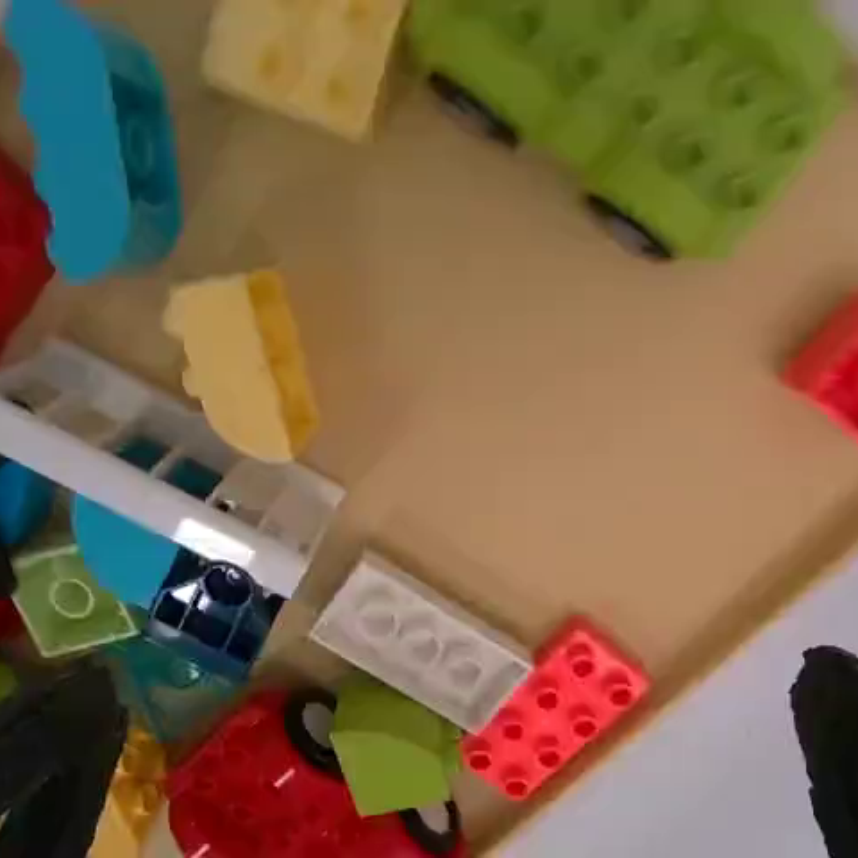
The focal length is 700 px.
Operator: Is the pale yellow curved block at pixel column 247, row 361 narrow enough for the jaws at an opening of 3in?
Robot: Yes
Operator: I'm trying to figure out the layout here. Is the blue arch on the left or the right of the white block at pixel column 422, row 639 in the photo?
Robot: Left
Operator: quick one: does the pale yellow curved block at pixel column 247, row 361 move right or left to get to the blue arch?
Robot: Left
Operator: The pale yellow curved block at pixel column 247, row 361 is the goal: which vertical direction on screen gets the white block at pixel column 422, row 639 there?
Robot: Up
